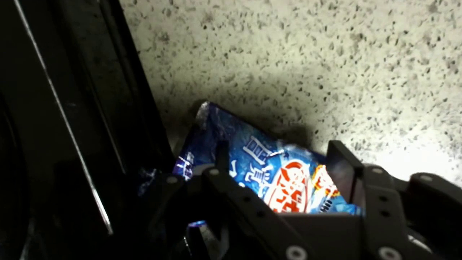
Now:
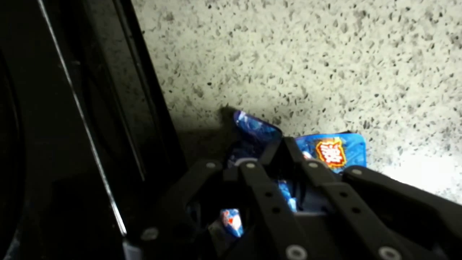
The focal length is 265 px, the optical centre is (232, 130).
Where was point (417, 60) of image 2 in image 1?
[412, 84]
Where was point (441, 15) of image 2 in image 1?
[439, 39]
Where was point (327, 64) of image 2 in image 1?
[321, 87]
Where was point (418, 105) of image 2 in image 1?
[410, 128]
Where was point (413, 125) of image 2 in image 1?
[404, 148]
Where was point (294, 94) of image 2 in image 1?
[288, 116]
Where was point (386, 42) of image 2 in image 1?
[381, 66]
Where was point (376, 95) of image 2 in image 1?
[368, 118]
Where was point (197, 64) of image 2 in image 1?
[193, 85]
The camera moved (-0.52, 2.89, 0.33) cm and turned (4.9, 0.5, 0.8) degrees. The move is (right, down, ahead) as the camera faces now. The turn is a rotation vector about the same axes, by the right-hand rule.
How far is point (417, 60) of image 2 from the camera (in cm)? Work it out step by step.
Same point in image 1: (412, 84)
Lens distortion: small
Without the rotation = (412, 84) rotated by (-4.9, -0.5, -0.8) degrees = (406, 105)
Shift in y = 105 - 60 = 45 px
Pixels from centre = 105 - 130 = -25 px
Depth = (focal length · move down - pixels from centre · move ahead) / shift = (265 · 2.89 - (-25) · 0.33) / 45 = (765.85 - (-8.25)) / 45 = 774.1 / 45 = 17.2 cm
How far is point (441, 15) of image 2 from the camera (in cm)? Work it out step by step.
Same point in image 1: (439, 39)
Lens distortion: small
Without the rotation = (439, 39) rotated by (-4.9, -0.5, -0.8) degrees = (429, 61)
Shift in y = 61 - 15 = 46 px
Pixels from centre = 61 - 130 = -69 px
Depth = (focal length · move down - pixels from centre · move ahead) / shift = (265 · 2.89 - (-69) · 0.33) / 46 = (765.85 - (-22.77)) / 46 = 788.62 / 46 = 17.1 cm
